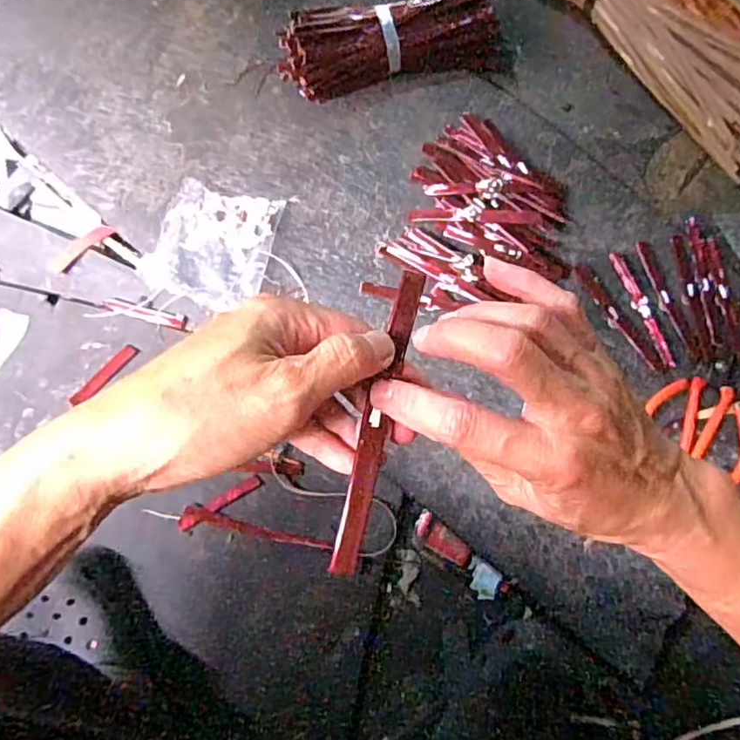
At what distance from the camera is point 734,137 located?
69.1 centimetres

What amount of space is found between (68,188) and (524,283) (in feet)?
2.045

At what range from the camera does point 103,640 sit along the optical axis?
22.76 inches

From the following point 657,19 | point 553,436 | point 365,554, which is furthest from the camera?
point 657,19

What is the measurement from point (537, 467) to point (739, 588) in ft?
0.423

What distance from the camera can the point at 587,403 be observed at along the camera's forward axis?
0.815 feet

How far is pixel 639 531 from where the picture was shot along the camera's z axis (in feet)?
0.915

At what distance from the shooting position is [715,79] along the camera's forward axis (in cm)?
68.6

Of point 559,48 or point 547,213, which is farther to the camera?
point 559,48

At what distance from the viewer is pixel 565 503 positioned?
0.259 metres

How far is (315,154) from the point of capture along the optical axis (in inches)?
27.22

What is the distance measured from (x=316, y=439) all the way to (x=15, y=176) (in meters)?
0.625

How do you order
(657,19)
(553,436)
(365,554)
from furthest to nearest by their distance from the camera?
(657,19)
(365,554)
(553,436)

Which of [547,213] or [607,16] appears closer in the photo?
[547,213]

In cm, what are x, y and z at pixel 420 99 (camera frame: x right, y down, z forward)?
(6.1, -32.1, 69.0)

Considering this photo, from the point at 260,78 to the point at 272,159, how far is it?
11.0 cm

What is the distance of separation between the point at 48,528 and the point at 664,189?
27.41 inches

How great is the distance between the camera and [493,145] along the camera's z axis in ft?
2.148

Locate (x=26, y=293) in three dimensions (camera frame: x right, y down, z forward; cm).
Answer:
(-36.7, -8.4, 66.2)

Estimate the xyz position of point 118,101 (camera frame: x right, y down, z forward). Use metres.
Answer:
(-0.294, -0.318, 0.707)

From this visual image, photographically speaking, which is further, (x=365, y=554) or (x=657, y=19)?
(x=657, y=19)

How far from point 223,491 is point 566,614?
1.209 ft

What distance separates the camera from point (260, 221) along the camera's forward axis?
0.668 metres
